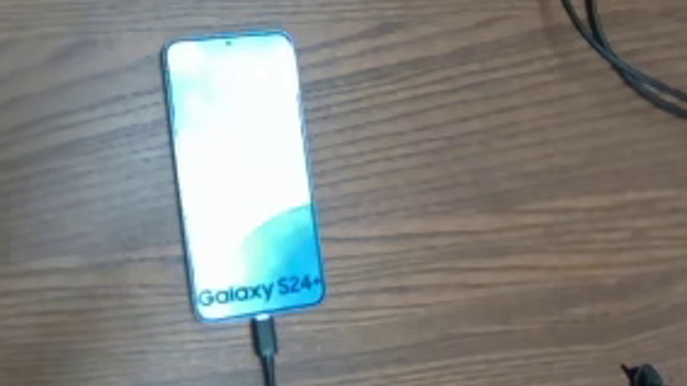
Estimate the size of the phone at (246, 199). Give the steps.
Actual span ~ 15.7 cm
Edge pixels: (225, 34), (261, 313)
Span in the image = sqrt((261 - 225)**2 + (313 - 34)**2) = 281 px
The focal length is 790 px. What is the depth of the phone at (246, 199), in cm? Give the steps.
Depth = focal length * actual span / span in the image = 790 * 15.7 / 281 = 44.1 cm
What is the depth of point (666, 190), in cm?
51.3
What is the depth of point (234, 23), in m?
0.460
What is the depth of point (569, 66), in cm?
50.7
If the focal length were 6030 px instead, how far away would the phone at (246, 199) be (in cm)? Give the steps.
Depth = focal length * actual span / span in the image = 6030 * 15.7 / 281 = 336.9 cm
